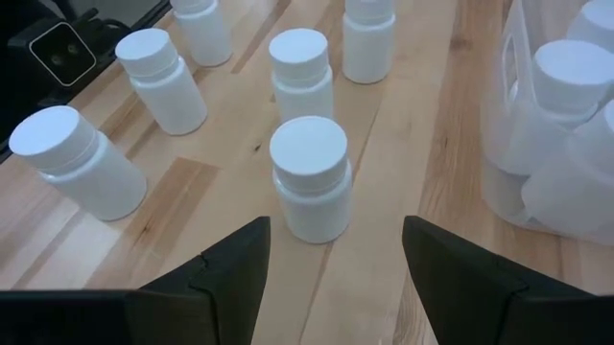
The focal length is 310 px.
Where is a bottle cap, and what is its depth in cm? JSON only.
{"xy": [54, 137], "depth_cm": 15.9}
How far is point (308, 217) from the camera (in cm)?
16.1
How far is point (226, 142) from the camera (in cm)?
24.2
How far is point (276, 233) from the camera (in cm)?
19.4
